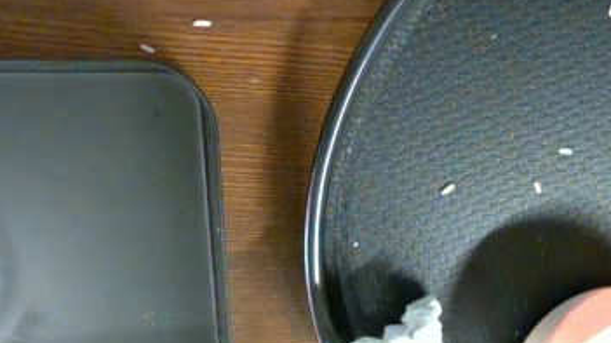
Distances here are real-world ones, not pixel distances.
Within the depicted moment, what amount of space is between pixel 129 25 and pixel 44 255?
0.106 metres

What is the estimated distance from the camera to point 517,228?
265mm

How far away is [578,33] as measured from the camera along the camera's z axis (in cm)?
23.8

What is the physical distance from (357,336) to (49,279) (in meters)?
0.142

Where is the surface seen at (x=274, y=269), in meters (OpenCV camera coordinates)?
(-0.014, 0.046, 0.267)

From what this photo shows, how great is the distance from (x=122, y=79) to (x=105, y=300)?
10.0cm

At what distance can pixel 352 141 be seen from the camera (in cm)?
24.6

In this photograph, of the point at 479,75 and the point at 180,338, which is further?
the point at 180,338

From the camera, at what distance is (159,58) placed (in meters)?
0.238

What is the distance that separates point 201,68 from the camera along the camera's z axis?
0.786ft

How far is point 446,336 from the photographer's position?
28.1 centimetres

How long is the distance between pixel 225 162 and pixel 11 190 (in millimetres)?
87

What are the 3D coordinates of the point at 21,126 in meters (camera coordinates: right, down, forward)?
(-0.112, -0.018, 0.242)

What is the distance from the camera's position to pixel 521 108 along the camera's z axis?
0.247m

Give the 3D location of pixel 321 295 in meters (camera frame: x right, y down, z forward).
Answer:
(0.008, 0.055, 0.250)

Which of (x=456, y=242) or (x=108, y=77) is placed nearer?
(x=108, y=77)

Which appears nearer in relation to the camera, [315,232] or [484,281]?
[315,232]

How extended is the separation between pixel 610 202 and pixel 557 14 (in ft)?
0.320

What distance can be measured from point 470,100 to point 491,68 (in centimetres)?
1.6

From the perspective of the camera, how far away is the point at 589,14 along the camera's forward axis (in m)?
0.236

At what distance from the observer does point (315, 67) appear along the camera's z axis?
242 millimetres
